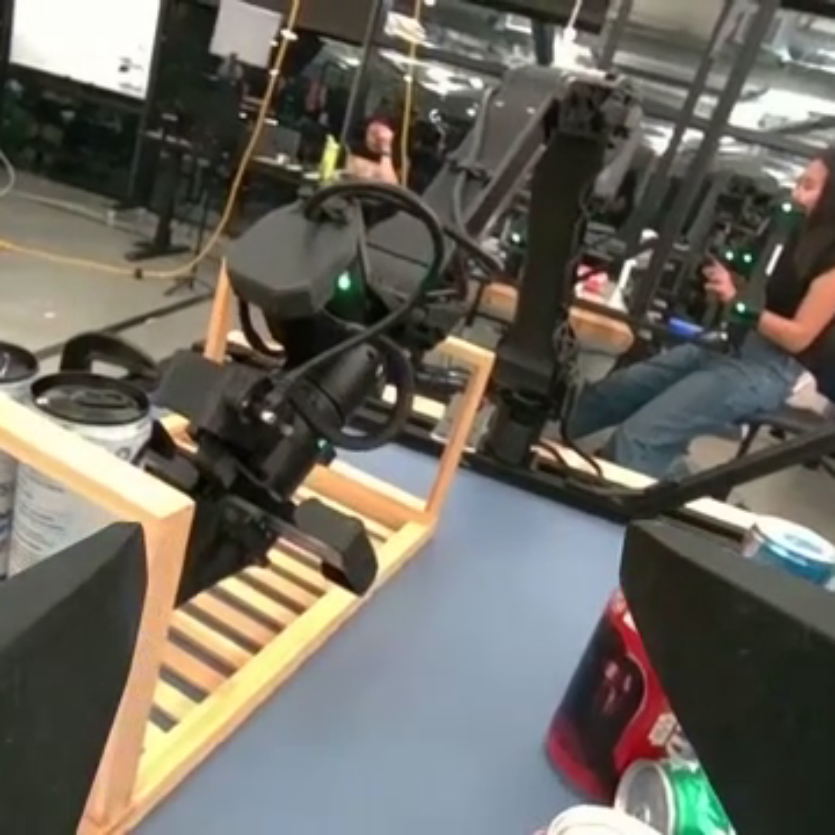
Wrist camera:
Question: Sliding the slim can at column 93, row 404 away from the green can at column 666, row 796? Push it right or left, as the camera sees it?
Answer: Left.

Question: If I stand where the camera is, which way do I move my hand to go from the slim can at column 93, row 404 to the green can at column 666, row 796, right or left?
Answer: Right.

